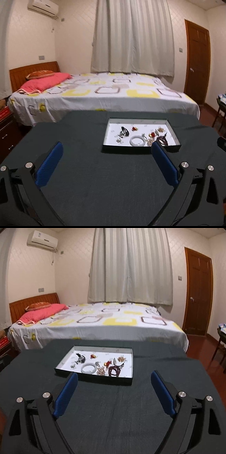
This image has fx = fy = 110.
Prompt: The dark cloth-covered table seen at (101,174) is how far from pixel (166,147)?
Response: 0.266 meters

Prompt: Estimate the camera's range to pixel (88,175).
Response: 0.304 meters

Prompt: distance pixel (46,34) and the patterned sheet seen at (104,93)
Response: 2.042 meters

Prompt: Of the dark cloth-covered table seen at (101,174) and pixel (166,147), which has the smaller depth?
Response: the dark cloth-covered table seen at (101,174)

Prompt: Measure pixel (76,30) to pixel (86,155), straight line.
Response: 2.413 meters

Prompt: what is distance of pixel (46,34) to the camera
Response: 1.444 meters

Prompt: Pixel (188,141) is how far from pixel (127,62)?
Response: 1.805 meters

